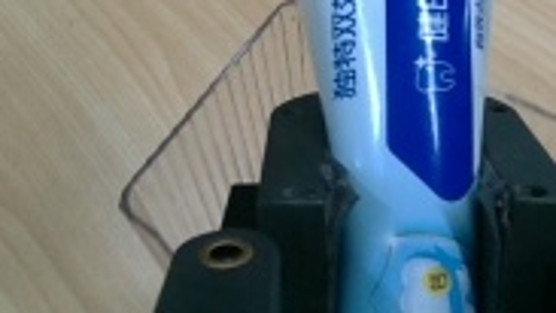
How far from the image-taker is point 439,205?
0.082 metres

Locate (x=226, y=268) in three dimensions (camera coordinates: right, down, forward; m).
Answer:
(-0.005, 0.012, 0.070)

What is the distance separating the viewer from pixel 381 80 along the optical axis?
0.265 ft

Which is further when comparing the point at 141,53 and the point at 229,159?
the point at 141,53

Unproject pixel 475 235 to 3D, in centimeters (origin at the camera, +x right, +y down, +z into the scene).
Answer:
(2.5, 1.0, 8.2)

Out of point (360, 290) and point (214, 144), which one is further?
point (214, 144)

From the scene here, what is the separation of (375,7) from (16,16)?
0.360m

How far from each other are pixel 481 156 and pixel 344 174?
0.018m

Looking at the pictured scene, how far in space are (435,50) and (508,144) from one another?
18 millimetres

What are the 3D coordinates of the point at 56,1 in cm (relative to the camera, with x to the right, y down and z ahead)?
(-13.1, -9.3, 39.9)

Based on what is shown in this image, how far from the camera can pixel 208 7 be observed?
1.264ft

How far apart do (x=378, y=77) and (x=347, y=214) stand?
0.058ft

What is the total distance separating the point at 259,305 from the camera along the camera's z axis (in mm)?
64

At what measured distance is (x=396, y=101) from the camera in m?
0.081

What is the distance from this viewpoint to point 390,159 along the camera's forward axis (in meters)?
0.082

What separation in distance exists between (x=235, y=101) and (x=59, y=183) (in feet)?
0.472

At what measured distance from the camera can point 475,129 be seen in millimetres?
82

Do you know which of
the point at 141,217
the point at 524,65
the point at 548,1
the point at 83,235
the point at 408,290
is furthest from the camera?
the point at 548,1

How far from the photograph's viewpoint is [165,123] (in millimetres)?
341

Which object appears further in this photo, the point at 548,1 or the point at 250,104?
the point at 548,1

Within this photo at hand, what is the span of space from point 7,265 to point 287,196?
10.29 inches

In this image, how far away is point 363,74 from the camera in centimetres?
8.1

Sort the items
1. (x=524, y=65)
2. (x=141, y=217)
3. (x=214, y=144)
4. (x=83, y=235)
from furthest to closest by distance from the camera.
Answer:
(x=524, y=65) > (x=83, y=235) > (x=214, y=144) > (x=141, y=217)
